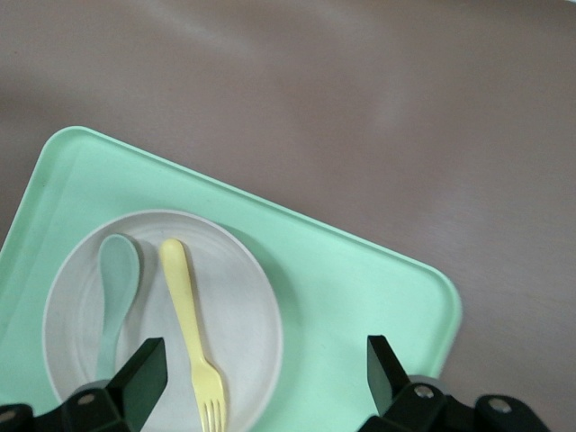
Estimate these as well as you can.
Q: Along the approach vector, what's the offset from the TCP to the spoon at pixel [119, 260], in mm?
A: Approximately 119 mm.
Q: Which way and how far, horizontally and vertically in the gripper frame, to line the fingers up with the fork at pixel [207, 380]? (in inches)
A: Left by 2.1 in, down by 3.3 in.
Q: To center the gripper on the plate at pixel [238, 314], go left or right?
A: Left.
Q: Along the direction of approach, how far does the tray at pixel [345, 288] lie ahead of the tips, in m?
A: Approximately 0.113 m.
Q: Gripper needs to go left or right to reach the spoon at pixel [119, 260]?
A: Left.
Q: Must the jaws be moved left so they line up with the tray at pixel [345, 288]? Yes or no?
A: No.
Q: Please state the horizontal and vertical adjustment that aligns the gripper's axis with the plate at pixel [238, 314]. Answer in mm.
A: Left by 30 mm, down by 33 mm.
